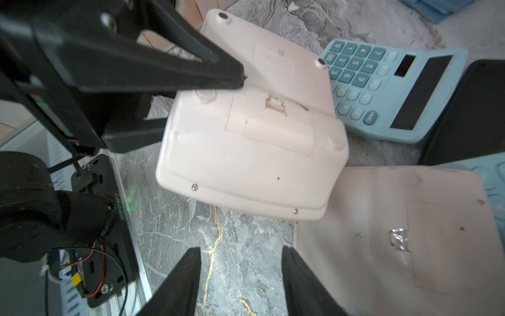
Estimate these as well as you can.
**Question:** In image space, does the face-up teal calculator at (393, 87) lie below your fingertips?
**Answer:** no

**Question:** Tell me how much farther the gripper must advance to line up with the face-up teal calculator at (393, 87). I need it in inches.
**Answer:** 6.1 in

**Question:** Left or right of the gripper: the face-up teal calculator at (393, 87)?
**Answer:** right

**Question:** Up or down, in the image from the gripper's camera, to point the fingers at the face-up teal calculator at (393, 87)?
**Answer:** up

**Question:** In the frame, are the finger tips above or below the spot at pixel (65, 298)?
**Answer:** above

